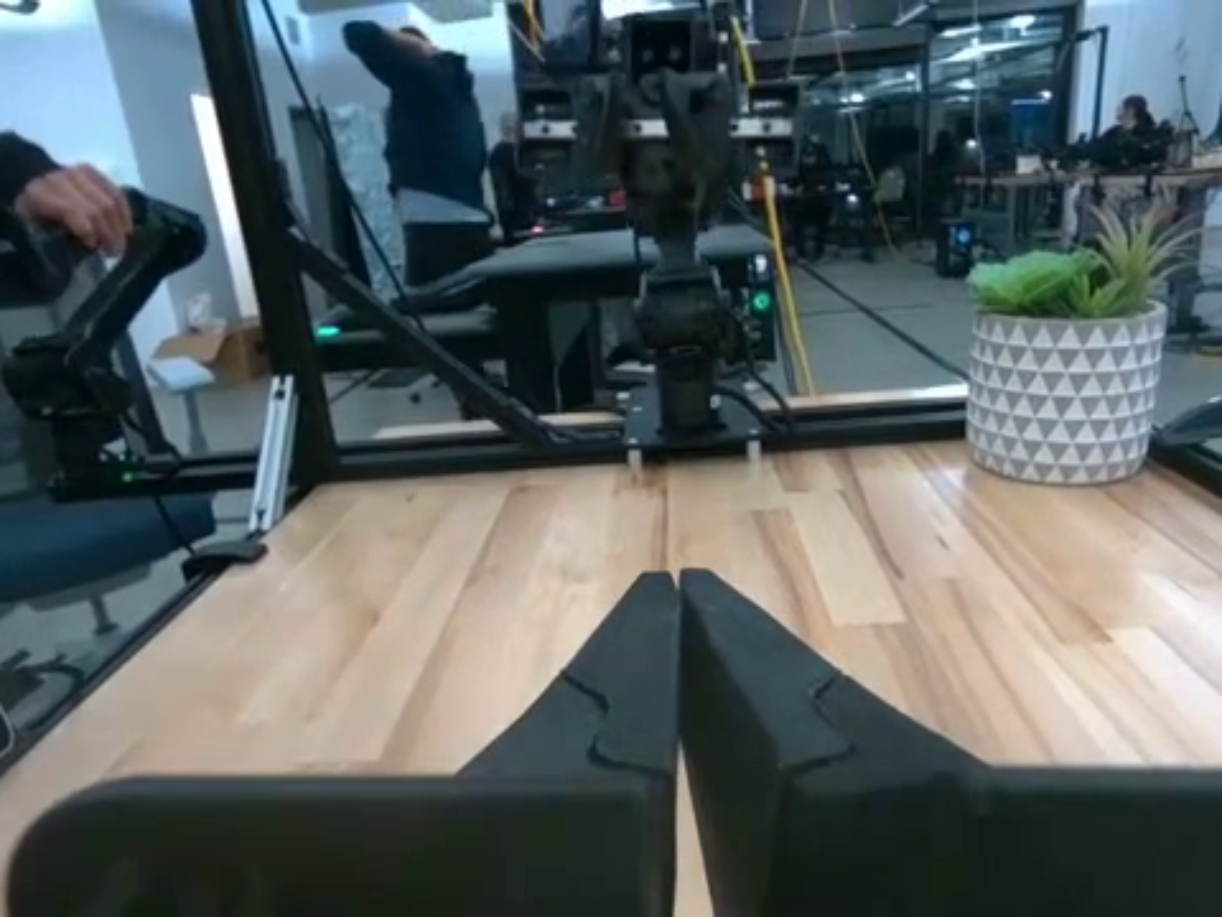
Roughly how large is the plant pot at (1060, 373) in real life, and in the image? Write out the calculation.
Actual size ≈ 12.0 cm
Edge pixels: (1066, 322), (1066, 482)
Size in the image = 482 − 322 = 160 px
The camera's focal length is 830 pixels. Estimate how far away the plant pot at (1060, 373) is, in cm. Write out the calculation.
Distance = focal length × actual size ÷ size in the image = 830 × 12.0 ÷ 160 = 62.2 cm
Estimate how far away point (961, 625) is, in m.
0.451
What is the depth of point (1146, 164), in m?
4.920
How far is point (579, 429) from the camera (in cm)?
82.0
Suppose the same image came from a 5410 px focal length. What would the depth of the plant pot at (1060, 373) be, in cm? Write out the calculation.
Distance = focal length × actual size ÷ size in the image = 5410 × 12.0 ÷ 160 = 405.8 cm
